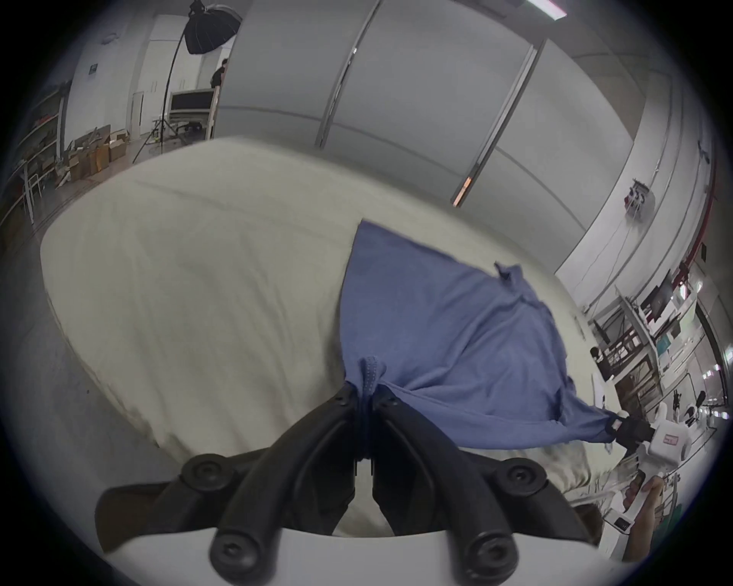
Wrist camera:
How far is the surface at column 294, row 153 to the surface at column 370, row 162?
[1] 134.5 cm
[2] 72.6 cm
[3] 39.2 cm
[2] 72.6 cm
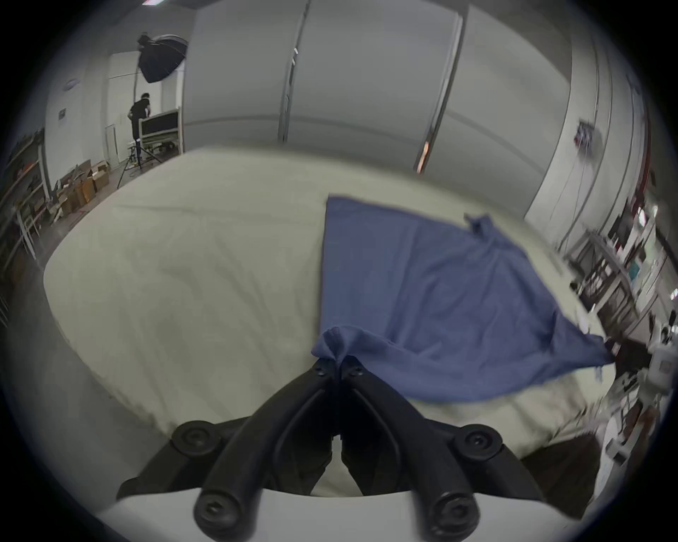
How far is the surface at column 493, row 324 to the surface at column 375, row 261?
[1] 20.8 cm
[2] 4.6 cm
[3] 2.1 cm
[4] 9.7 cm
[1] 20.8 cm
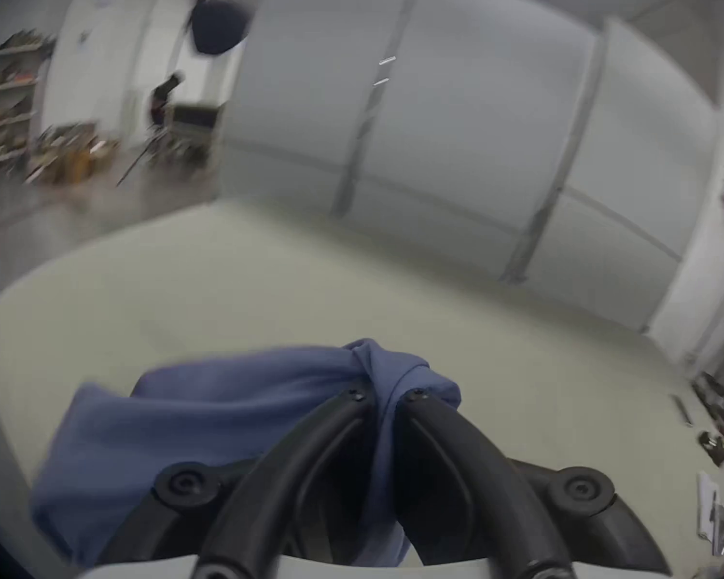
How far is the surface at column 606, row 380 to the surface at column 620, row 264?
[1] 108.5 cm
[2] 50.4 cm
[1] 108.5 cm
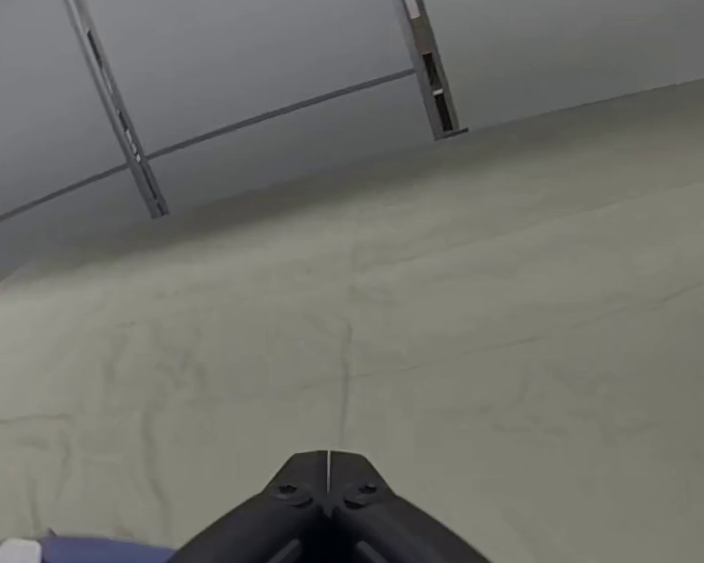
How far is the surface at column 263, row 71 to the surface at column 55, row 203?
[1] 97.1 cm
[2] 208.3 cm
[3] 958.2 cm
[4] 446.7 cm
[1] 97.1 cm
